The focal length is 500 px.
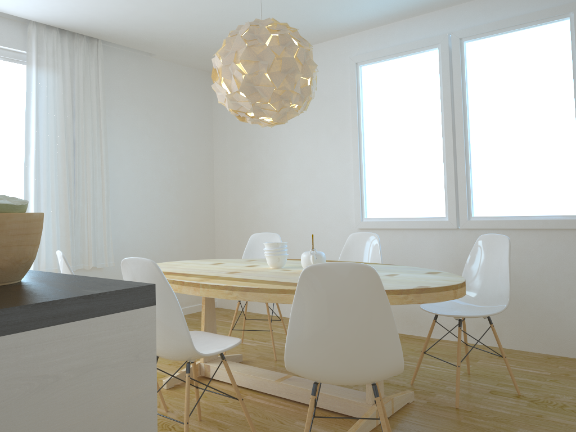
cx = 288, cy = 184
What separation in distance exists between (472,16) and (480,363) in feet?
8.59

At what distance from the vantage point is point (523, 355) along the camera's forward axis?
3.56 m

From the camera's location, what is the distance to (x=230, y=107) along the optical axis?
9.42ft

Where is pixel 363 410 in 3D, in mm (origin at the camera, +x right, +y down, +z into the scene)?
(381, 1148, 2524)

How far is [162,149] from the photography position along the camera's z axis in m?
5.19

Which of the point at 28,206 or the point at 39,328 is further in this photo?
the point at 28,206

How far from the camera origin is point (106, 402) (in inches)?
33.4

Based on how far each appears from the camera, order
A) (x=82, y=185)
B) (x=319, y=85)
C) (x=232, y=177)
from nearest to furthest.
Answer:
(x=82, y=185) < (x=319, y=85) < (x=232, y=177)

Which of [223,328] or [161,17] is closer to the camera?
[161,17]

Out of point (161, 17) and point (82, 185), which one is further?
point (82, 185)

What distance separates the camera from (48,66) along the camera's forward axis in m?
4.21

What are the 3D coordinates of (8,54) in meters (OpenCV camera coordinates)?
(-2.30, -1.07, 4.09)

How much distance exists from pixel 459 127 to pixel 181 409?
284 cm

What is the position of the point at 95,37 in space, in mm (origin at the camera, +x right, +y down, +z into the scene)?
(-1753, -1339, 4530)

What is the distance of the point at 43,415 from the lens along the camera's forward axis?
0.77 meters

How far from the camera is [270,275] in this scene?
275 cm

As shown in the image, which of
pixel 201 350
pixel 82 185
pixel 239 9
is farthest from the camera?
pixel 82 185

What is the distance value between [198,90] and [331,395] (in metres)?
3.90

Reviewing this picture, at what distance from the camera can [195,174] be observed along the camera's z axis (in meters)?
5.53

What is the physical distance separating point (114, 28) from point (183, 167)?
1.62 metres

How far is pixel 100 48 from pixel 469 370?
13.3 ft

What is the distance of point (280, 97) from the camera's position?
278cm

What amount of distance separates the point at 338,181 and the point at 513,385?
2.29 m
